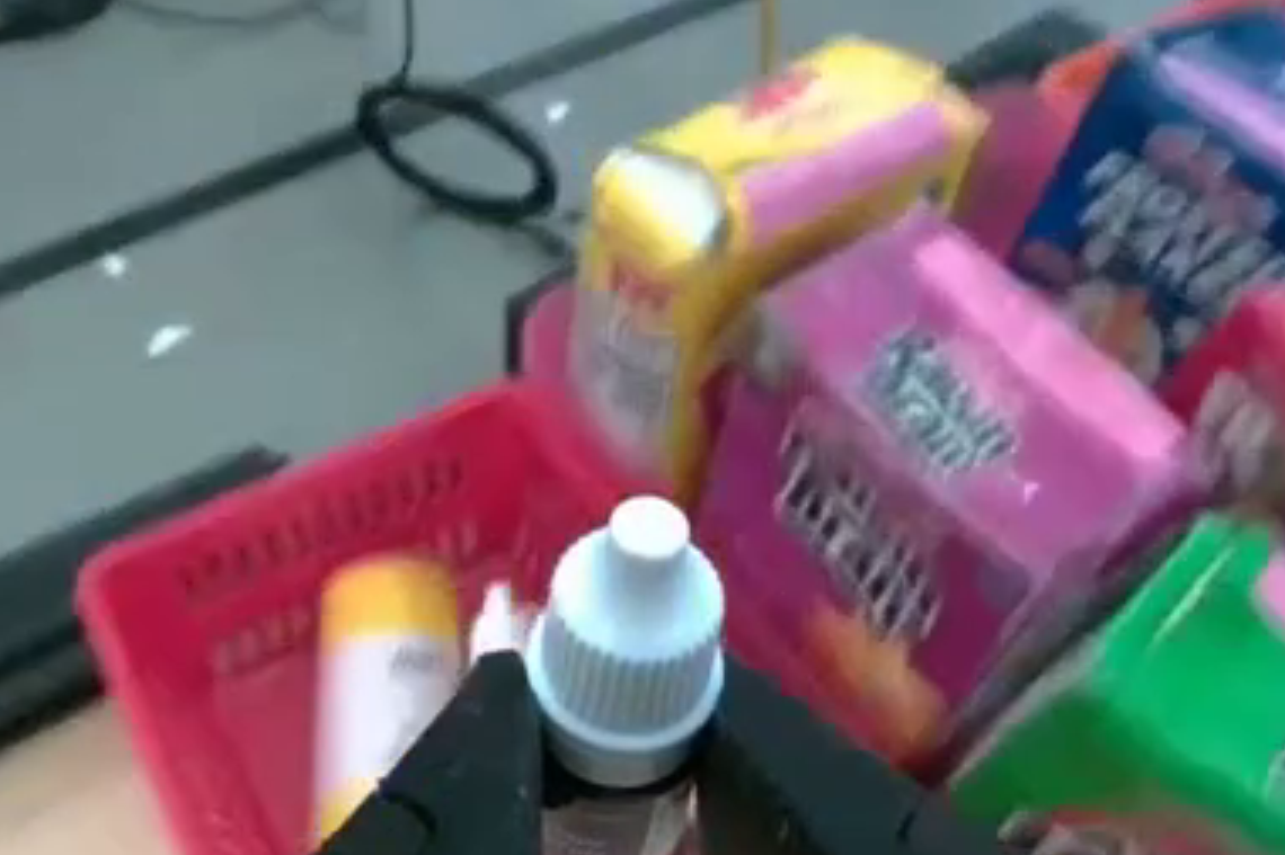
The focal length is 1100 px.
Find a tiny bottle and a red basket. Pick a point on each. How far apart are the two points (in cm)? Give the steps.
Tiny bottle: pixel (627, 633), depth ≈ 8.5 cm
Red basket: pixel (478, 488), depth ≈ 27.6 cm
Difference across the image ≈ 2.3 cm
Depth difference = 27.6 - 8.5 = 19.1 cm
Total distance = sqrt(difference across the image^2 + depth difference^2) = sqrt(2.3^2 + 19.1^2) = 19.2 cm
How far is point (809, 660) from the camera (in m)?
0.228
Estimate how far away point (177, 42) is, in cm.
177.0
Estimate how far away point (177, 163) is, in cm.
160.7
